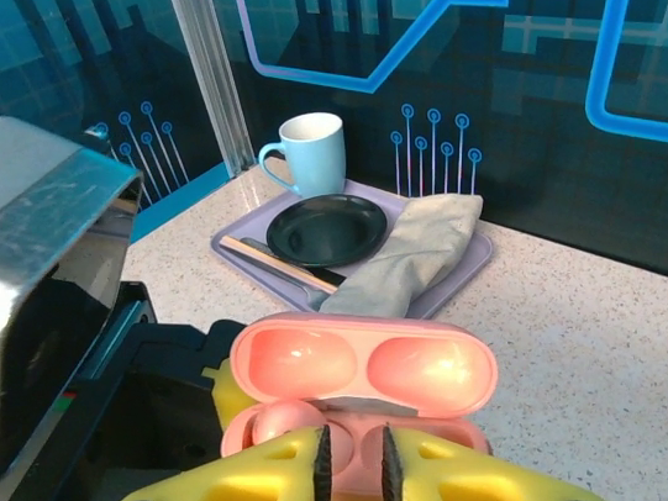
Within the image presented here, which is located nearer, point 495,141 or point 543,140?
point 543,140

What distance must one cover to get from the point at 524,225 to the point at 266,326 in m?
0.53

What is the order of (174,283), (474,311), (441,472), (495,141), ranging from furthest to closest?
1. (174,283)
2. (495,141)
3. (474,311)
4. (441,472)

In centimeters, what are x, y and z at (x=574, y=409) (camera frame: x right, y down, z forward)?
(20.2, 13.3, 39.1)

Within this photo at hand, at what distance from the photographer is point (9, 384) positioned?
6.3 centimetres

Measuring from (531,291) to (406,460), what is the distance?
0.47m

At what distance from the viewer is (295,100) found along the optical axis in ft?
2.36

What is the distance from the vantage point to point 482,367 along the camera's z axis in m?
0.11

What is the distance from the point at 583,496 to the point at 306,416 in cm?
5.7

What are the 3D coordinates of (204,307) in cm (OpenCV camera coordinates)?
(-14.8, 6.6, 55.5)

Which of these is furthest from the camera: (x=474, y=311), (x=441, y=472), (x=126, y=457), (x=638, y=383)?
(x=474, y=311)

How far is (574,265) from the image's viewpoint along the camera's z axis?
523 mm

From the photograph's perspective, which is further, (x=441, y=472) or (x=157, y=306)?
(x=157, y=306)

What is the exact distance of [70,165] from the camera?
0.07m

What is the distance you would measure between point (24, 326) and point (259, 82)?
2.430 feet

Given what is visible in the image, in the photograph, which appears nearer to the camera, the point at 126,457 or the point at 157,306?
the point at 126,457

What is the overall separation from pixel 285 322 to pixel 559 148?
482 mm

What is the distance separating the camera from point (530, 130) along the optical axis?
512 mm

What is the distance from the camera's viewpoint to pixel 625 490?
13.20 inches

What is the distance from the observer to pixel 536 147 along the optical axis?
519 millimetres

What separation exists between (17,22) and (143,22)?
157 mm

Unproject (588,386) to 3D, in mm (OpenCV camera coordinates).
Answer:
(221, 118, 405)

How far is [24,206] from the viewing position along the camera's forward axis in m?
0.07
